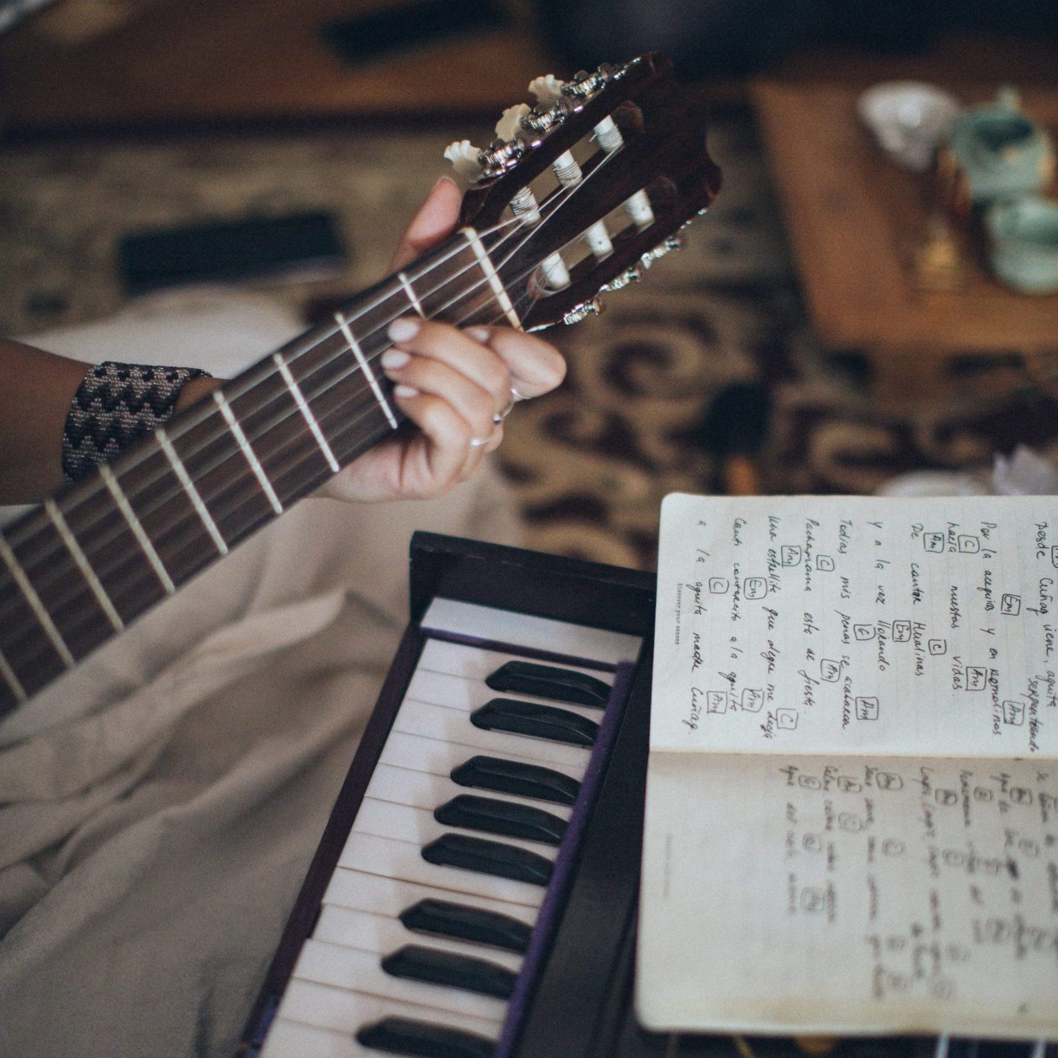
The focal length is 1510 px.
Input: Along the optical axis, what's the offset from the black piano key at [450, 970] to the white ceramic object at [908, 120] (millimetres)? Reply in plain English.
Output: Roughly 731mm.
Input: Along the optical axis, what's the offset from the white piano key at [368, 1009] to the black and white patterned bracelet at [118, 411] (millimetres)? Reply in plain English.
Output: Roughly 138mm.
Input: Along the optical axis, what's the offset from the point at [757, 676] to the point at [283, 580] (millimetres)? Reply in plain English.
Output: Roughly 271mm.
Input: What distance is the point at [1052, 888] from the camera at (millimetres)? Reply in plain English.
Output: Its depth is about 599mm.
Input: Kindly provide the distance between the white ceramic object at [908, 120] and the black and white patterned bracelet at [118, 411]. (Unit: millimetres) Reply in plain English.
Output: Around 865mm.
